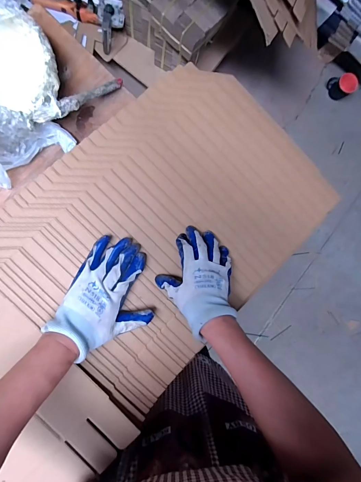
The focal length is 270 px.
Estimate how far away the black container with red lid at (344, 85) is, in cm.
124.1
